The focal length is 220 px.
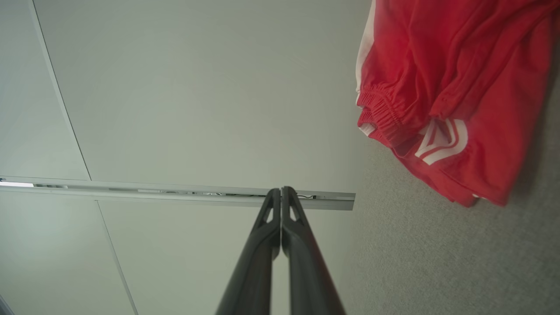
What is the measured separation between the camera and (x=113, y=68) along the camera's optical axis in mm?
616

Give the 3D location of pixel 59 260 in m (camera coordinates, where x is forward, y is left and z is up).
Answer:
(0.840, 0.904, -0.348)

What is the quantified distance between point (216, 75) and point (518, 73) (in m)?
0.643

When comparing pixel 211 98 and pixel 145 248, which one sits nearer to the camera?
pixel 211 98

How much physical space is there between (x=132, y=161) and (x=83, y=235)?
38.3cm

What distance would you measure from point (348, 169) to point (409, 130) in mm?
533

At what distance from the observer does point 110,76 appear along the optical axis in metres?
0.624

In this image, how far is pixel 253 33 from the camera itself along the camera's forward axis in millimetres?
593

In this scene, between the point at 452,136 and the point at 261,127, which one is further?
the point at 261,127

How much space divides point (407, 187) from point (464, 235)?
86 mm

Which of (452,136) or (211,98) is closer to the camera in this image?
(452,136)

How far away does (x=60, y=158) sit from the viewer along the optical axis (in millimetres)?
699

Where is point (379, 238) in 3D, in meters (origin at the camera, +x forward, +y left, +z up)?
(0.294, -0.135, -0.086)

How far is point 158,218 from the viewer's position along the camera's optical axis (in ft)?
2.592

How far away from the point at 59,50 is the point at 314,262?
0.926 metres

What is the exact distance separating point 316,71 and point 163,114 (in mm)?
483

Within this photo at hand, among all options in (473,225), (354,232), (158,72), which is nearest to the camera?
(473,225)

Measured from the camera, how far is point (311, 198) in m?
0.781

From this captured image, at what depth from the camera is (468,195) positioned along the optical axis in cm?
17.5

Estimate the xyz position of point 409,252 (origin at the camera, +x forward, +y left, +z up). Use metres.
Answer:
(0.233, -0.140, -0.085)

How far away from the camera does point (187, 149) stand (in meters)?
0.712

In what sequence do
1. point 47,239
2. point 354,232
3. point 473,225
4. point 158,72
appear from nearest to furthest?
point 473,225 < point 354,232 < point 158,72 < point 47,239

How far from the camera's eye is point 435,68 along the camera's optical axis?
188 mm
